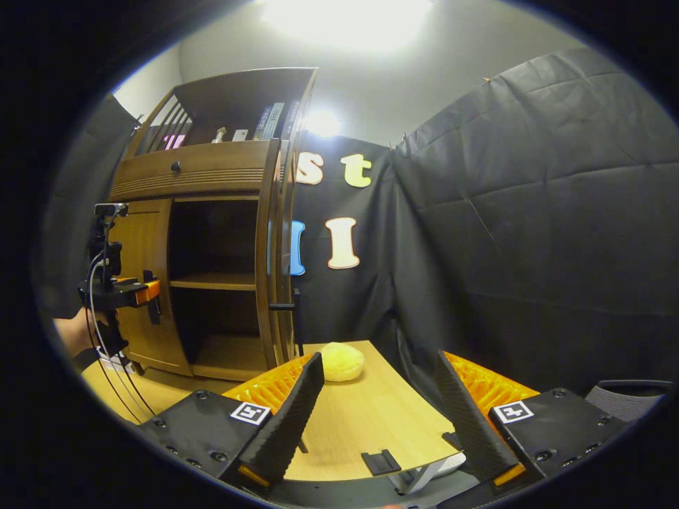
Query: What distance is the point at (395, 235) from the camera at? No need to be exact.
Result: approx. 1.26 m
Query: how far away is the pale wooden worktop @ (378, 418) from the point at (298, 137)
No need to be exact.
Result: approx. 0.91 m
Query: From the cabinet @ (209, 177), how far is the point at (395, 235)? No need to be exact.
Result: approx. 1.03 m
Query: Could you check if the pale wooden worktop @ (378, 418) is closer to the camera than 0.2 m? Reply YES or NO.
Result: NO
Query: i need the depth for the cabinet @ (209, 177)
No need to be exact.
Result: approx. 0.44 m
